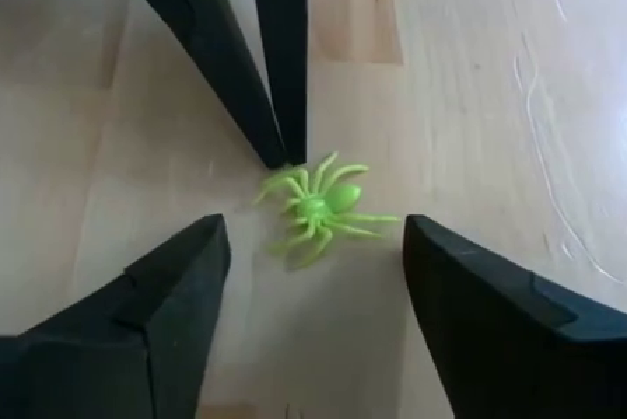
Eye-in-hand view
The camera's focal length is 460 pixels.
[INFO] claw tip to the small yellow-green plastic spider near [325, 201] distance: 1.1cm.
